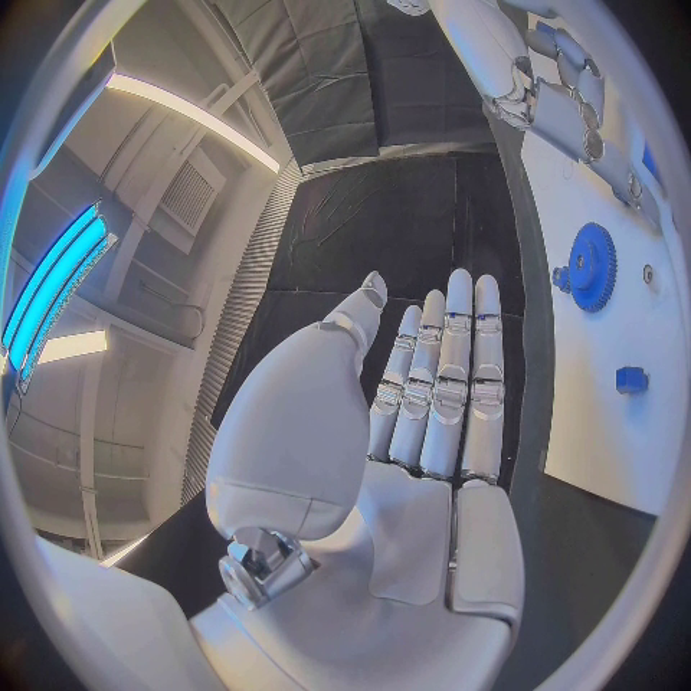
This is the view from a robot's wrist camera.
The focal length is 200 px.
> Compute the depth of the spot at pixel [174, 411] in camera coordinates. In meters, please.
Estimated at 1.302m.
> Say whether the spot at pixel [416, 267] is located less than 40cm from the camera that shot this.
No.
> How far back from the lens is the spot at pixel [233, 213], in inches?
Roughly 64.8in.
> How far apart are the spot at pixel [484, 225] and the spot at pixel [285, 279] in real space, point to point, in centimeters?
Around 101.5cm, point to point.
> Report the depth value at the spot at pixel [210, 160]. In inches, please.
55.9in from the camera.
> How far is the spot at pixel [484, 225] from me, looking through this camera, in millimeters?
Around 627mm.
